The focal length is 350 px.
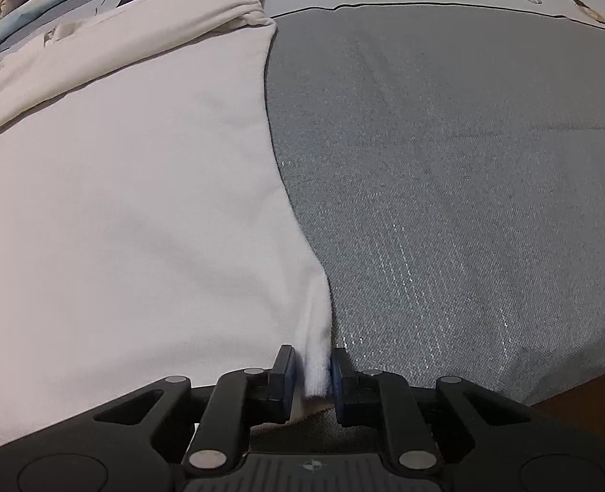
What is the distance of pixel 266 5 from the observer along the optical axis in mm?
316

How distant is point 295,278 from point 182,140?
139 mm

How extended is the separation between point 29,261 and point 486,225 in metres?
0.317

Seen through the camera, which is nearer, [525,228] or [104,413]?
[104,413]

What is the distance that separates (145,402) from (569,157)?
0.947 ft

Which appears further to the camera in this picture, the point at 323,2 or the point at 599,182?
the point at 323,2

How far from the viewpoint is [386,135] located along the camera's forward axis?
223 mm

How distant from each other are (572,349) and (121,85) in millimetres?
401

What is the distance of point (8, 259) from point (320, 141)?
0.264 meters

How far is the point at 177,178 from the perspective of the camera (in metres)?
0.224

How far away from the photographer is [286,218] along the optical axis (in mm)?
199

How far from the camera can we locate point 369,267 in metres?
0.184

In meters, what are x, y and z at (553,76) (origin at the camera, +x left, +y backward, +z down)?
(-0.230, -0.244, -0.164)

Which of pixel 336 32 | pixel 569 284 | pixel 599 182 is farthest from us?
pixel 336 32

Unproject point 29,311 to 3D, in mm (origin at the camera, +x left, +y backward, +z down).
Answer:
(195, -196, 41)

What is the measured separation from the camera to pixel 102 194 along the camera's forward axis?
229 millimetres

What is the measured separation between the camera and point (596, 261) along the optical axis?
0.552ft

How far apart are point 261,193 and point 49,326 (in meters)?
0.165

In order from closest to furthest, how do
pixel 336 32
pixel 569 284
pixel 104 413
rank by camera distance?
pixel 104 413
pixel 569 284
pixel 336 32

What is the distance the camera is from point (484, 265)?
17.7 cm

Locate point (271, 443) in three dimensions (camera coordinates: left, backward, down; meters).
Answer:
(0.014, -0.135, 0.083)

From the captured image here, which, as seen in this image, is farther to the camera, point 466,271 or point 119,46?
point 119,46

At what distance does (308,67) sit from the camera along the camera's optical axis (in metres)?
0.261
